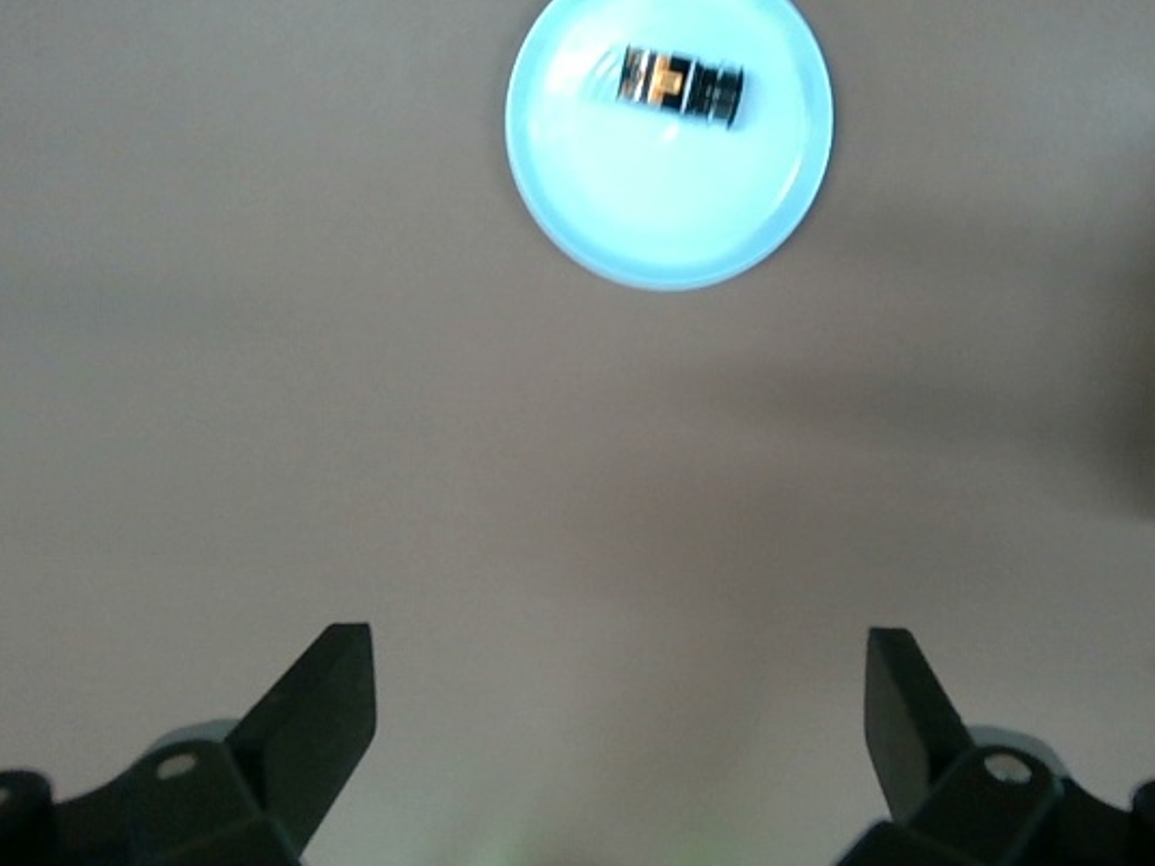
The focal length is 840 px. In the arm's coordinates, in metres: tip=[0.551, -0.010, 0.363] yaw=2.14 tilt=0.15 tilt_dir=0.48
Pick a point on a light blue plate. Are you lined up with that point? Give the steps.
Light blue plate: pixel (661, 201)
Going straight down, the gripper lands at: (662, 318)
Gap right in the image ≈ 0.001 m
Gap up in the image ≈ 0.072 m
Image right, in the arm's axes = (cos(yaw), sin(yaw)) = (cos(2.14), sin(2.14)) = (-0.539, 0.842)
Image up, in the arm's axes = (-sin(yaw), cos(yaw)) = (-0.842, -0.539)
Move = gap right × image right + gap up × image up = 0.001 × (-0.539, 0.842) + 0.072 × (-0.842, -0.539) = (-0.061, -0.038) m
New position = tip + move = (0.551, -0.010) + (-0.061, -0.038) = (0.490, -0.048) m
Distance to move = √((-0.061)² + (-0.038)²) = 0.072 m
Lined up (within 0.02 m)? 0.072 ≥ 0.02, so no
